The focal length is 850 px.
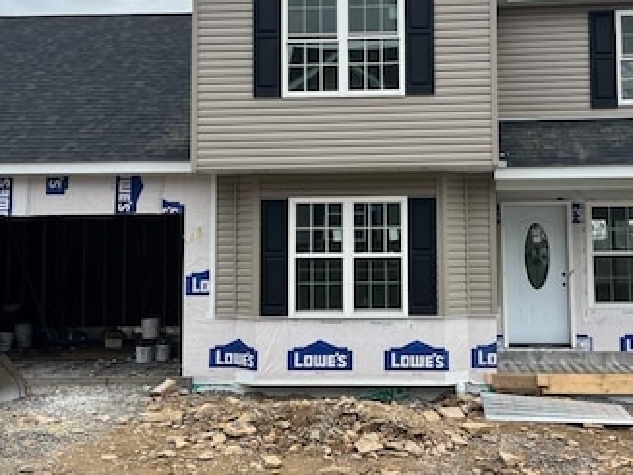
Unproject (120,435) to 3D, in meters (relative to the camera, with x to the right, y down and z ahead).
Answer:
(-1.99, 2.01, 9.01)

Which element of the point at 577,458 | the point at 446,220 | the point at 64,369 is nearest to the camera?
the point at 577,458

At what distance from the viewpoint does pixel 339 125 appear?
1011 centimetres

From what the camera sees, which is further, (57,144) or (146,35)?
(146,35)

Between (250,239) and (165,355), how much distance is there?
3.95m

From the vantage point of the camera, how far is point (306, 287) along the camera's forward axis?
1061cm

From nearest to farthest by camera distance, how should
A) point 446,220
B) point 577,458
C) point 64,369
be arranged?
point 577,458, point 446,220, point 64,369

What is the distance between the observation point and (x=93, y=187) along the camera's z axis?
11338mm

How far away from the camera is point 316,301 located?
10.6 meters

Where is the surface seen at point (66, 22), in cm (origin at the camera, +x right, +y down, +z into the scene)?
(-456, -394, 1551)

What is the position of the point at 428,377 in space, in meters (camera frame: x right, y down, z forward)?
(1.36, 1.67, 10.32)

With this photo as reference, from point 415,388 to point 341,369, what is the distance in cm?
93

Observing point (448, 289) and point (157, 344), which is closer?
point (448, 289)

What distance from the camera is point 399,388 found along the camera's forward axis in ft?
34.3

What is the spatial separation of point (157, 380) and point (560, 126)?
6.57m

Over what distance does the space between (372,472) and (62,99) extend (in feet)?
25.6

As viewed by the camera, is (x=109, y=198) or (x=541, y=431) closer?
(x=541, y=431)

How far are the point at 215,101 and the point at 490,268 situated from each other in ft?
12.9

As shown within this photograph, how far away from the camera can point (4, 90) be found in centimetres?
1313

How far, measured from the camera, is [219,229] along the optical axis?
1091 cm

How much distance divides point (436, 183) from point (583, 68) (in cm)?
337

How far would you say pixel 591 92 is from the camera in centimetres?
1182

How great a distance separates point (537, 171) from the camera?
10256mm
